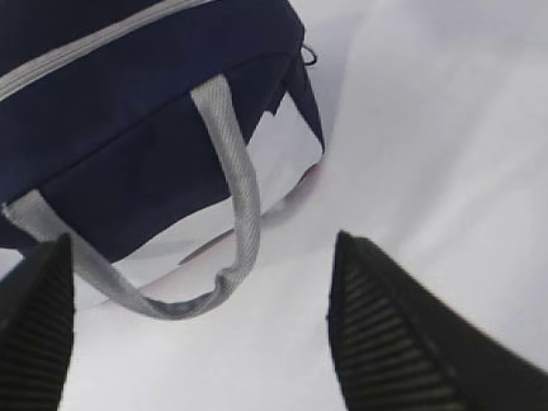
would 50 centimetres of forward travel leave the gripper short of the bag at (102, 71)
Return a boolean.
False

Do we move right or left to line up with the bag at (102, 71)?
Left

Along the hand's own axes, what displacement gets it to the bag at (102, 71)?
4.6 centimetres to the left, 2.4 centimetres down, 21.2 centimetres forward

